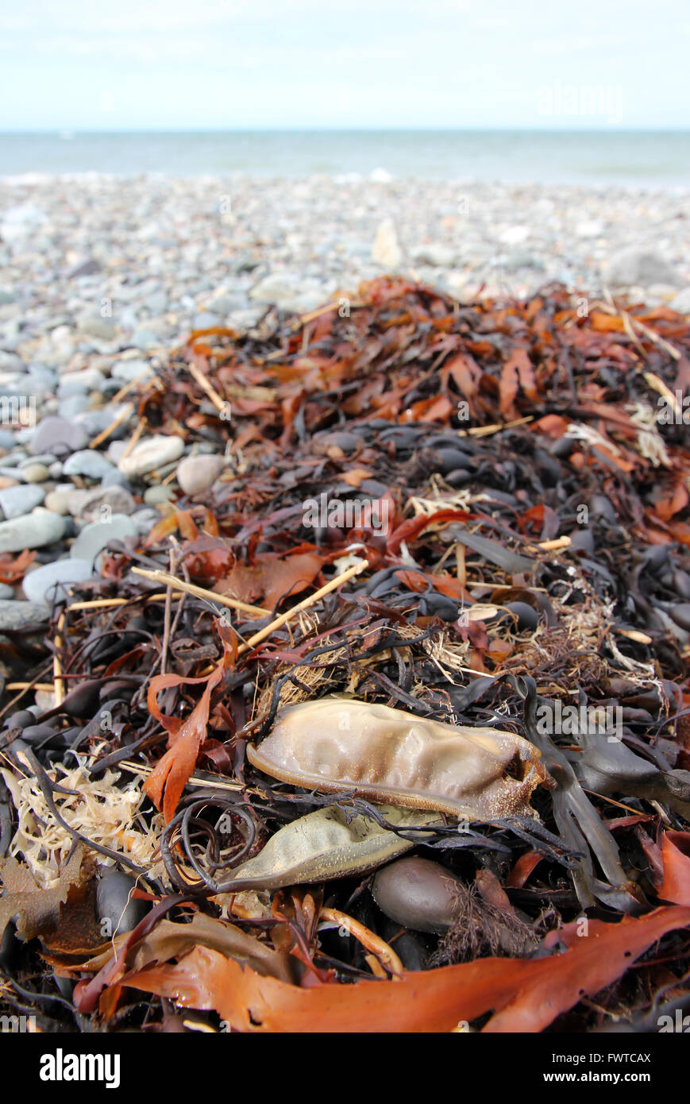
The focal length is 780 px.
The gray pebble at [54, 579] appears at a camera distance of 41.5 centimeters.
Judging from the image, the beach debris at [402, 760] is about 9.5 centimeters long.
